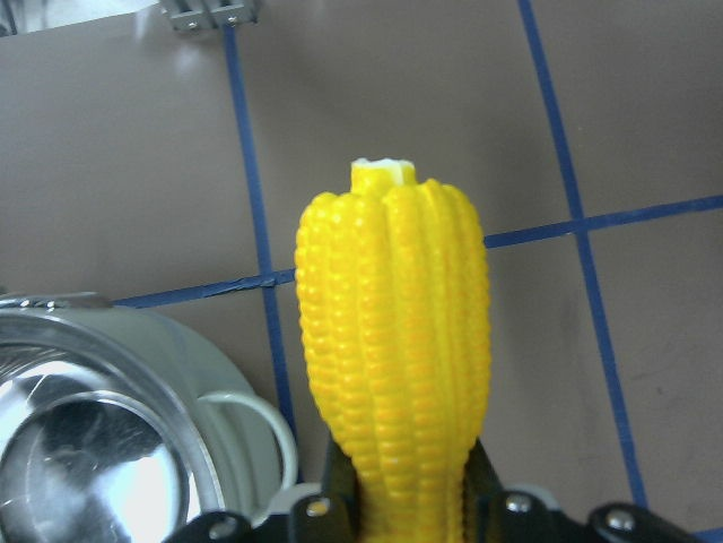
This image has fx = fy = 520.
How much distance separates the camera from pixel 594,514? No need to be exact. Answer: 0.11 metres
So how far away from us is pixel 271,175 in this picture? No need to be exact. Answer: 0.41 metres
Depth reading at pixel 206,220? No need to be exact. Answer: 0.41 metres
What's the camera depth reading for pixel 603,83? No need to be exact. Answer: 0.41 metres
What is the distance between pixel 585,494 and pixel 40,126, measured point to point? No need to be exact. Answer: 0.50 metres
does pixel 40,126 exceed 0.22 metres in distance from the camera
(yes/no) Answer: Yes
